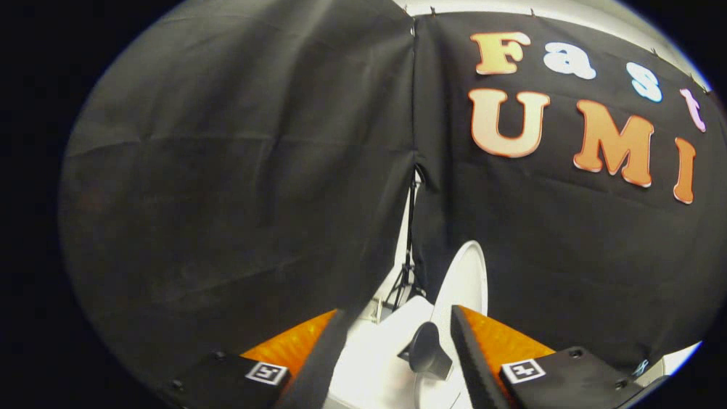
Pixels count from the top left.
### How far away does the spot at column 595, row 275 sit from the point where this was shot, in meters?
approx. 0.557 m

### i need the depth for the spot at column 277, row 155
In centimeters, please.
approx. 64.2 cm

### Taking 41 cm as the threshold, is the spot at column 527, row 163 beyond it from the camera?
yes

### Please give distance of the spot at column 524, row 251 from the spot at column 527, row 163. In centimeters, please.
approx. 44.6 cm

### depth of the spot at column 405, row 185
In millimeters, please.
approx. 1149 mm

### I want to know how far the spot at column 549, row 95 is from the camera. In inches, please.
approx. 24.1 in

